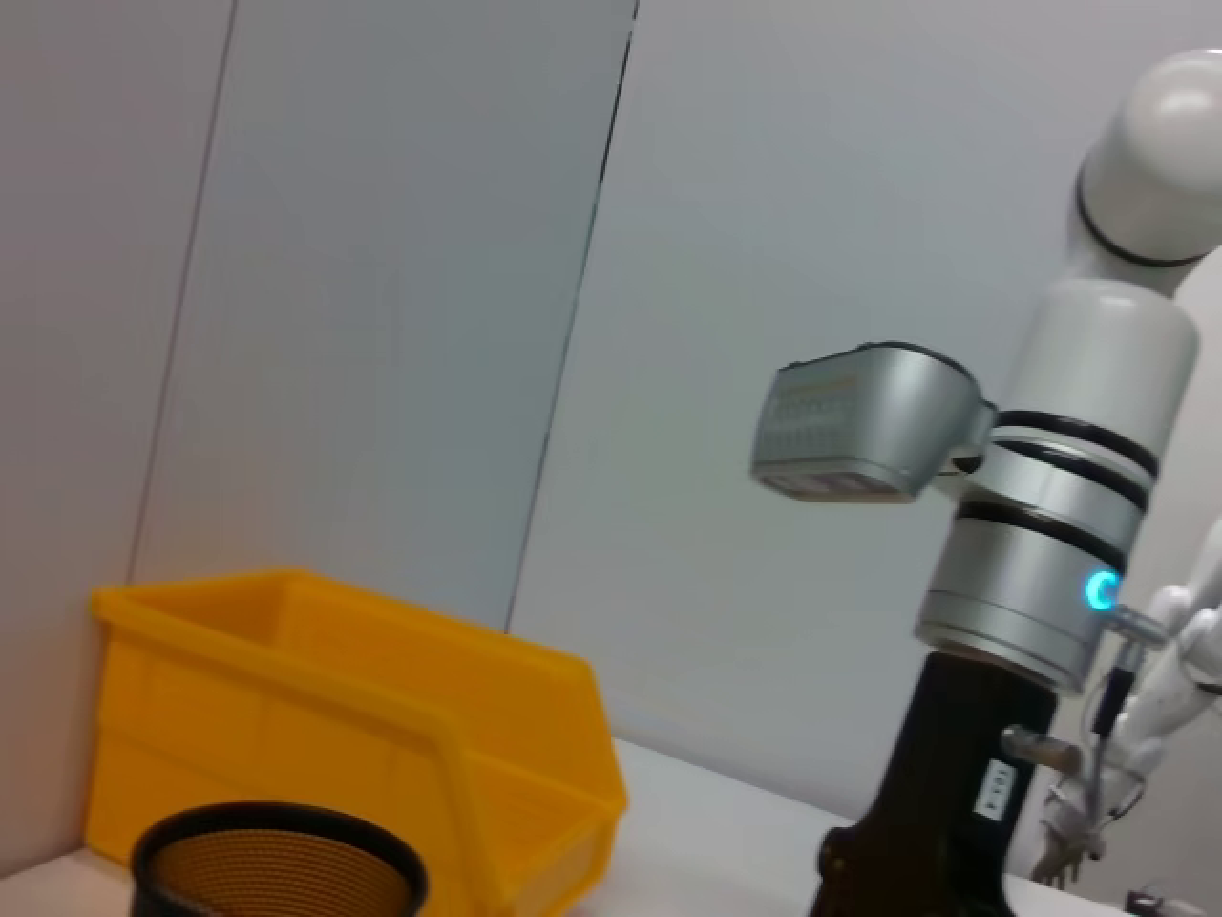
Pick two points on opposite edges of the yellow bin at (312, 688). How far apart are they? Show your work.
Real size ~ 23.9 cm
Edge pixels: (102, 697), (623, 790)
Size in the image = sqrt((623 - 102)**2 + (790 - 697)**2) = 529 px
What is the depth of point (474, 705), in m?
0.581
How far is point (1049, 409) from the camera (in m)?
0.444
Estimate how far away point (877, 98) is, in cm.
80.7
